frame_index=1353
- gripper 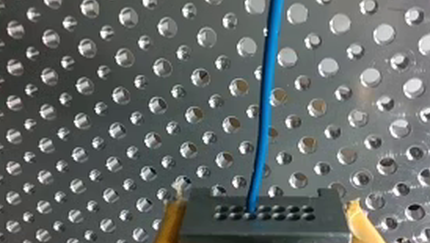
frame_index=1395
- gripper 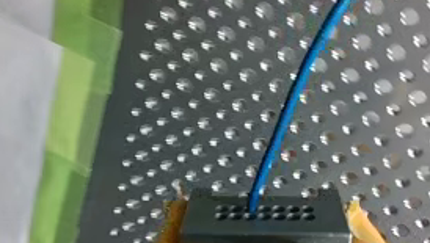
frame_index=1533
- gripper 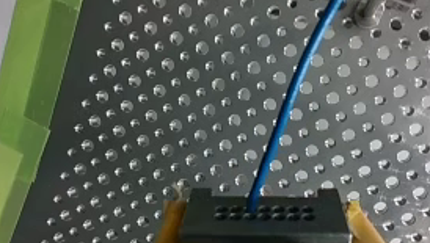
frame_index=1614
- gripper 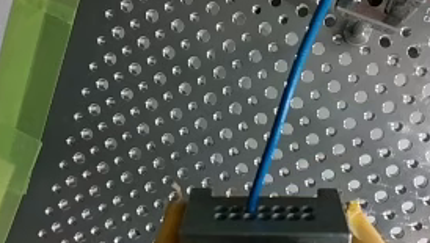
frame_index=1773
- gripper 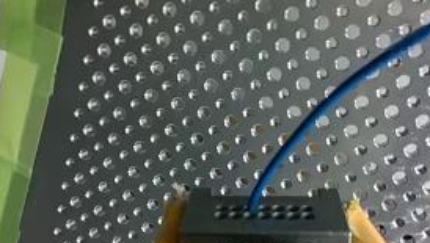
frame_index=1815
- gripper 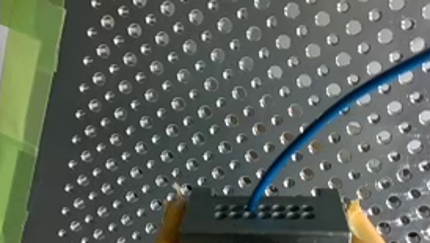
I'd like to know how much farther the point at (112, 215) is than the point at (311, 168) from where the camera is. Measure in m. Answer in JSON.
{"result_m": 0.053}

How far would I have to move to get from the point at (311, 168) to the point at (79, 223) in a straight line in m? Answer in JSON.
{"result_m": 0.189}

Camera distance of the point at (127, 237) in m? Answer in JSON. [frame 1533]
{"result_m": 0.372}

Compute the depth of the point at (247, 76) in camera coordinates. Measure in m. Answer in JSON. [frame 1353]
{"result_m": 0.232}

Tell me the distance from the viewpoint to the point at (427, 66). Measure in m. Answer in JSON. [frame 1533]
{"result_m": 0.308}

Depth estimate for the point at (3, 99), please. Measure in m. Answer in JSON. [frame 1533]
{"result_m": 0.385}

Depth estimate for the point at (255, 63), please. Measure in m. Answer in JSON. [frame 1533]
{"result_m": 0.335}

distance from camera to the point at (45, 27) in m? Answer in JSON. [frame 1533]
{"result_m": 0.371}

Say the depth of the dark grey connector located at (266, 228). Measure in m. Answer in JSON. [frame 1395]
{"result_m": 0.117}

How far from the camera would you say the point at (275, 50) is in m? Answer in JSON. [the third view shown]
{"result_m": 0.331}

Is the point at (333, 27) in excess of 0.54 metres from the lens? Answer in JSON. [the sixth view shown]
{"result": false}

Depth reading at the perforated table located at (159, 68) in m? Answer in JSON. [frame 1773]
{"result_m": 0.338}

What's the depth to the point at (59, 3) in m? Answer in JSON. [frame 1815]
{"result_m": 0.344}

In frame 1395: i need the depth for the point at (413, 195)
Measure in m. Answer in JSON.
{"result_m": 0.276}

